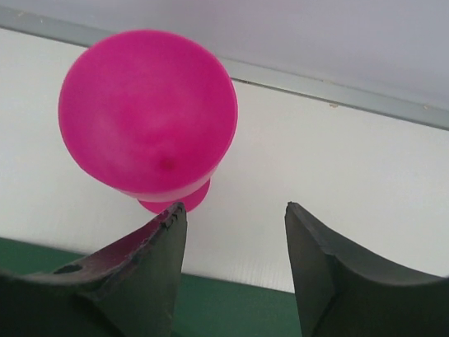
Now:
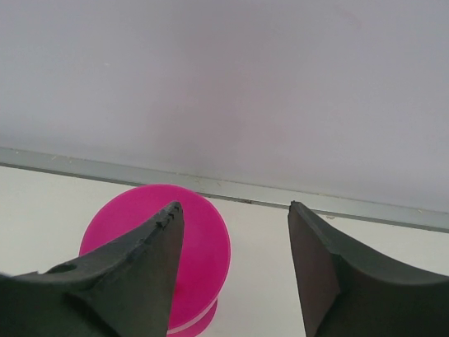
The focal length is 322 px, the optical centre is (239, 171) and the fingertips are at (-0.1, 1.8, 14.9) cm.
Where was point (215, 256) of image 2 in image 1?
[215, 126]
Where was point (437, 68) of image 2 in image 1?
out of view
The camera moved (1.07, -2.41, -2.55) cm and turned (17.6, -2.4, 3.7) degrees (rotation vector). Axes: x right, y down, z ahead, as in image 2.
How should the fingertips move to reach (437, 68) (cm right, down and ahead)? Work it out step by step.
In image 1: out of view, so can't triangulate
Depth ≈ 23.2 cm
Right of the camera ≈ 14.4 cm
Down from the camera ≈ -7.5 cm
From the fingertips = (right, down, depth) - fingertips = (14.4, -7.5, 23.2) - (-0.1, 1.8, 14.9) = (14.5, -9.3, 8.3) cm
Would the fingertips close on that exact spot? no
